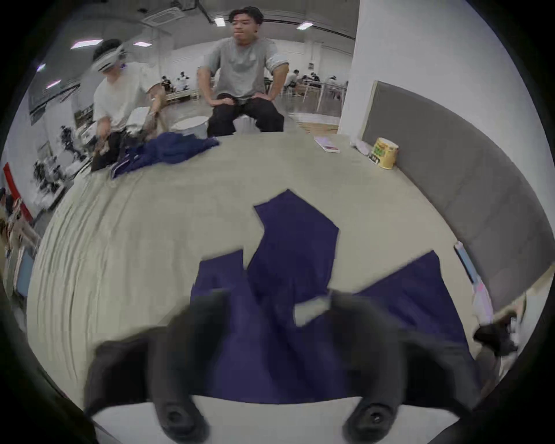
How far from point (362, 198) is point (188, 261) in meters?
0.465

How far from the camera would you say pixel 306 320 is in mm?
224

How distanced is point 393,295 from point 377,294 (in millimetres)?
39

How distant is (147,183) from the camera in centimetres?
43.0

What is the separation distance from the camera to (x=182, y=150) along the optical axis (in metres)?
0.513

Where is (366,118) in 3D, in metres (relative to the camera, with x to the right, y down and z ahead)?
(0.505, -0.596, 0.725)

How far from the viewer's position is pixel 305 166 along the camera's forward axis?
514 millimetres

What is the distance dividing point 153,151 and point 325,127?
8.275ft

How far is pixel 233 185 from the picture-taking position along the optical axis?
428mm

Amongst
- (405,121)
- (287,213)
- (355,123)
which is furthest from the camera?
(355,123)

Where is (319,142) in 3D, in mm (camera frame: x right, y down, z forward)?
(186, -359, 671)

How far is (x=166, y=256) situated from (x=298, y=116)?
10.270ft

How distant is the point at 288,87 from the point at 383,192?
21.009 feet

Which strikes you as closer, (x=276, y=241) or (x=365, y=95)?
(x=276, y=241)

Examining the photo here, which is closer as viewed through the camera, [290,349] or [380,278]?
[290,349]

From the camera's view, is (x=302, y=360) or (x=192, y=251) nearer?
(x=302, y=360)

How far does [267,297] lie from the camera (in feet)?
0.800

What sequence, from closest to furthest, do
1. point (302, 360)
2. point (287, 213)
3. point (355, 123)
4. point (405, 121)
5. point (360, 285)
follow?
point (302, 360) → point (360, 285) → point (287, 213) → point (405, 121) → point (355, 123)

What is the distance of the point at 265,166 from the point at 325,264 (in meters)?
0.357

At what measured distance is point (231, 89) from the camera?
83.9 centimetres

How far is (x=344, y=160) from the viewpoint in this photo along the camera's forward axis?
579 mm

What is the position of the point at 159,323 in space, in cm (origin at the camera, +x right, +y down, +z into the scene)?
(-20.0, 17.0, 19.6)

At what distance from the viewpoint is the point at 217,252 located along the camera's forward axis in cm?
29.6
